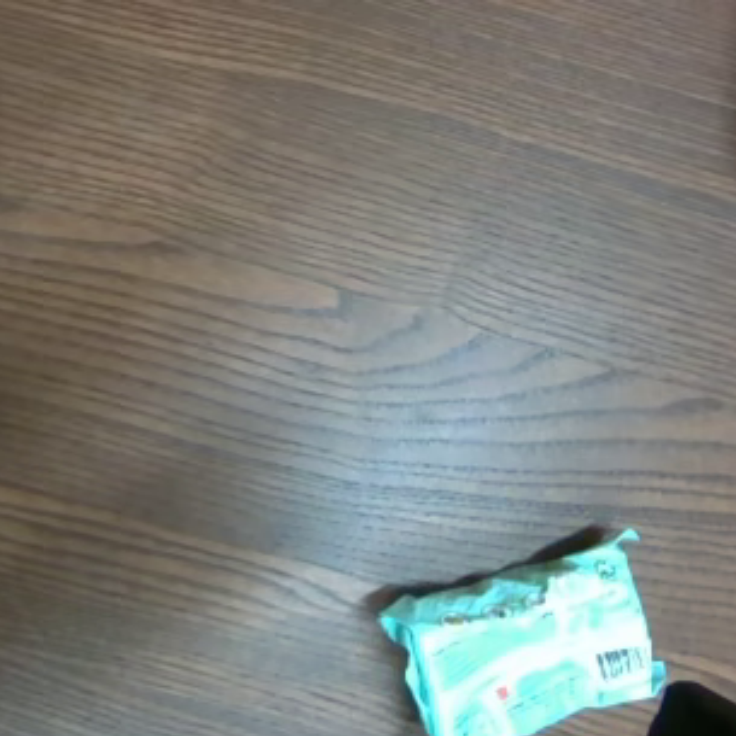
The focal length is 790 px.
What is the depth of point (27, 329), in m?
0.343
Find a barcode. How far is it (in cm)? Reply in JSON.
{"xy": [621, 662], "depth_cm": 34.3}
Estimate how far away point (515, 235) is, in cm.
36.0
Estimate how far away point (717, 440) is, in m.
0.368
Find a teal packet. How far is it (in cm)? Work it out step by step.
Location: (529, 640)
Opposite edges: (500, 573), (545, 724)
Span in the image = sqrt((545 - 500)^2 + (724 - 573)^2) = 158 px
Actual span: about 6.8 cm
Distance from the camera = focal length * actual span / span in the image = 790 * 6.8 / 158 = 34.0 cm
